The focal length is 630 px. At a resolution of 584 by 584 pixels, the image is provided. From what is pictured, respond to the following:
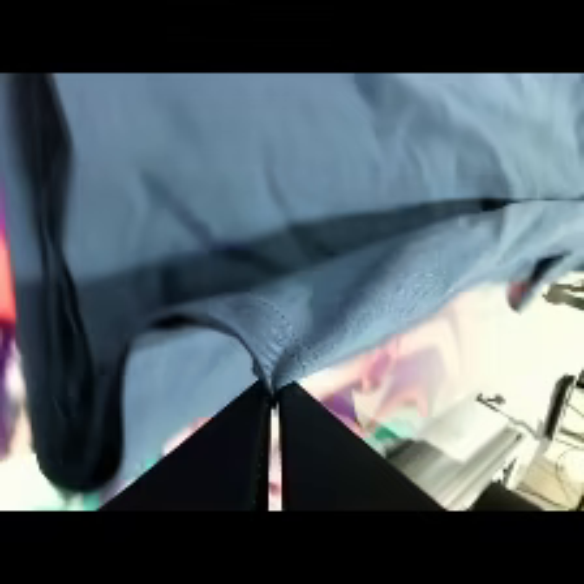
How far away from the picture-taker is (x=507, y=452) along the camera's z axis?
82.6 cm

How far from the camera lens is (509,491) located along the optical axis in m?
0.821

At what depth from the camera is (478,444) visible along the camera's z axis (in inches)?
29.94
